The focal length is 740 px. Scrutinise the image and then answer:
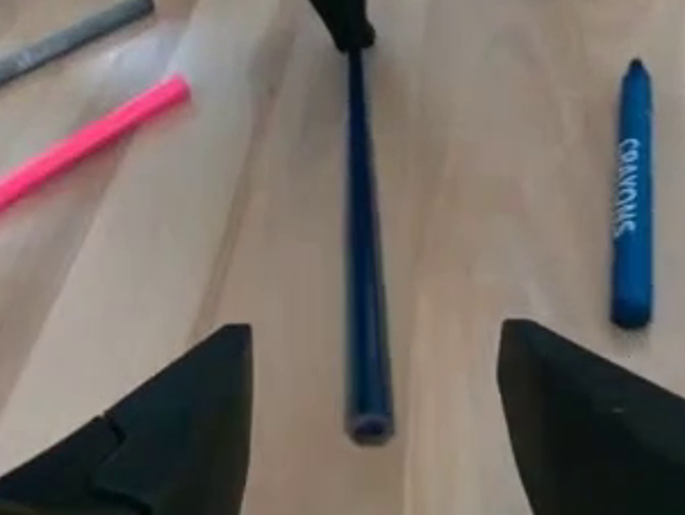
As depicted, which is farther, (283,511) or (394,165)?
(394,165)

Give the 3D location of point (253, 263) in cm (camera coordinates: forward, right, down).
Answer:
(18.4, -2.3, 0.1)

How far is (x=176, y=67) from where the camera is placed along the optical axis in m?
0.260

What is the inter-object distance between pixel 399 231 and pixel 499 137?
42 millimetres

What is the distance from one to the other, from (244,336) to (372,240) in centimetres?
8.3

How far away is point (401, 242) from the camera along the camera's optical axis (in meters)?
0.179

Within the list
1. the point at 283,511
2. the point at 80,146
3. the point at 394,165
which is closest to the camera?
the point at 283,511

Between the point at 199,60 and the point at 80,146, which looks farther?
the point at 199,60

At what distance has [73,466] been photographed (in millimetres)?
63

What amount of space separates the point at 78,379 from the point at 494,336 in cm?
9.5

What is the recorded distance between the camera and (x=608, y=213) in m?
0.173

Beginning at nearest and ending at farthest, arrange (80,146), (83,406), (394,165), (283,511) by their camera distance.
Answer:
(283,511)
(83,406)
(394,165)
(80,146)

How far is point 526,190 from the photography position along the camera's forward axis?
18.3 cm

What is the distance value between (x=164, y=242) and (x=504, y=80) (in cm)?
10.8

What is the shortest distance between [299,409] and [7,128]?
0.170 m

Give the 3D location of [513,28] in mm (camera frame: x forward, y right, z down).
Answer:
(233, 54, -72)

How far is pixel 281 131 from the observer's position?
0.221 meters

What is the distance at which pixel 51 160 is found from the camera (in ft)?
0.744

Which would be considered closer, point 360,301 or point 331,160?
point 360,301

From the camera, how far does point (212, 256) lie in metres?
0.189

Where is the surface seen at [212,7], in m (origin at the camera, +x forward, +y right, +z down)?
(0.288, -0.052, -0.100)

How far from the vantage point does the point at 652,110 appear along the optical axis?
19.0 centimetres
